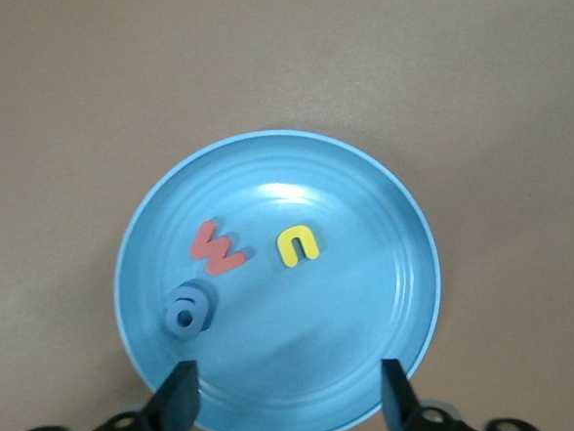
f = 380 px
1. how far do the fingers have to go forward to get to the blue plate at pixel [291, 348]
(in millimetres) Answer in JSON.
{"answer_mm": 87}
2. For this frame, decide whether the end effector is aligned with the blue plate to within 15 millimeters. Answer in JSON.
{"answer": false}
